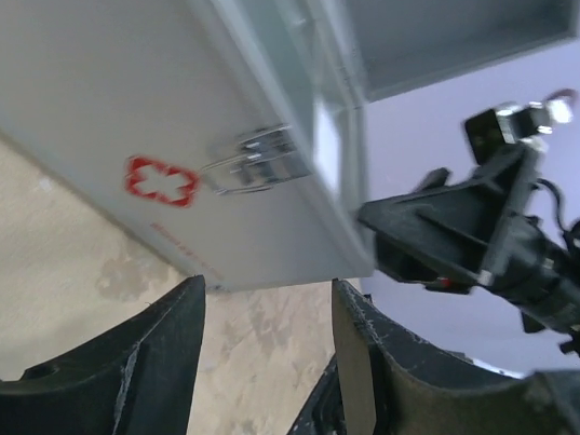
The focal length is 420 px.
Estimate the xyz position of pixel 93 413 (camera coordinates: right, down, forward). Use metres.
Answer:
(-0.029, 0.029, 0.062)

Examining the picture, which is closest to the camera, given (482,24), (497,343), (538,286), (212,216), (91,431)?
(91,431)

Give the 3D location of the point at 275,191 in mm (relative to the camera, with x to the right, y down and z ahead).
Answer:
(-7, -12, 196)

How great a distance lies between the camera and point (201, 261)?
0.26 meters

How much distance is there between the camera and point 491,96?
707mm

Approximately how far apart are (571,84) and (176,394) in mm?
783

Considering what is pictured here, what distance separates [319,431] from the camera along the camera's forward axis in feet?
1.44

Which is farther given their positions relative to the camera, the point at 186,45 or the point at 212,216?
the point at 212,216

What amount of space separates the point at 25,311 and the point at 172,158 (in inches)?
3.46

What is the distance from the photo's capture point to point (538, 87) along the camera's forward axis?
684 millimetres

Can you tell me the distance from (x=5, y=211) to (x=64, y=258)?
0.110 ft

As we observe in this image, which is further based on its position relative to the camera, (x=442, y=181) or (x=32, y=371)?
(x=442, y=181)

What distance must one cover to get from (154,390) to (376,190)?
0.72 meters

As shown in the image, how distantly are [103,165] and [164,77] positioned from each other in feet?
0.21

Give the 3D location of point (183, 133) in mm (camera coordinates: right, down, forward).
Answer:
(-43, -34, 169)

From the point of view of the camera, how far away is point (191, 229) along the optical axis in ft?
0.76

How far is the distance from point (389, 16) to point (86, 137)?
25.4 centimetres

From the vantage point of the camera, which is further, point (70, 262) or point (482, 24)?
point (482, 24)

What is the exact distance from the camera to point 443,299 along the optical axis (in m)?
0.77

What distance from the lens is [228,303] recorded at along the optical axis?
32.7cm

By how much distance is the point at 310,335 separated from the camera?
0.49 metres

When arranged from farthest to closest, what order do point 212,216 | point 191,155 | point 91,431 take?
point 212,216 → point 191,155 → point 91,431

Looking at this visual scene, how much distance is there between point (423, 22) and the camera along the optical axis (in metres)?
0.33
